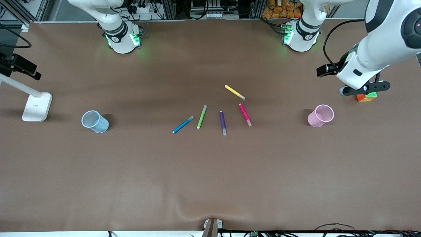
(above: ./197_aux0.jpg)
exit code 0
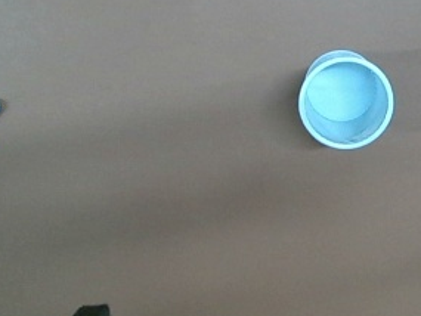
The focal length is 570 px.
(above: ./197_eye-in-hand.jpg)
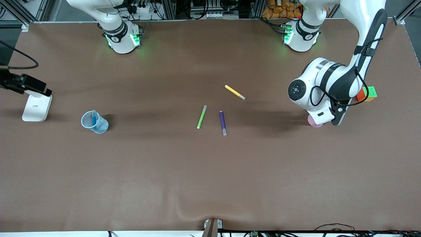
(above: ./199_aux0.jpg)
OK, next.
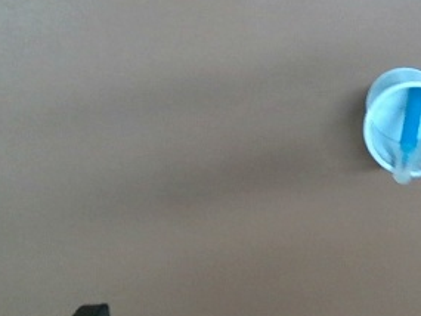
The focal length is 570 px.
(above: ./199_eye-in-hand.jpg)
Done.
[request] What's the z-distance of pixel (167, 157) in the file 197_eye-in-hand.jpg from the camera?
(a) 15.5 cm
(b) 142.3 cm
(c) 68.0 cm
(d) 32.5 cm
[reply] (c) 68.0 cm
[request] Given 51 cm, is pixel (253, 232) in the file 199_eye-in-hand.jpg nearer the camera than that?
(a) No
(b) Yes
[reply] (a) No
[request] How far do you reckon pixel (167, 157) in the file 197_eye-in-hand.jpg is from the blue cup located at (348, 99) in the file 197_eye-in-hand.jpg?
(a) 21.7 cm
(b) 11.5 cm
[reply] (a) 21.7 cm
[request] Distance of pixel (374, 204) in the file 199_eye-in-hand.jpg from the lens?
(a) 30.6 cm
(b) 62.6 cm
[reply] (b) 62.6 cm
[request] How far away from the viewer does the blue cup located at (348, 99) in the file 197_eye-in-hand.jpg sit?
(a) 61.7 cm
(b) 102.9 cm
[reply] (a) 61.7 cm
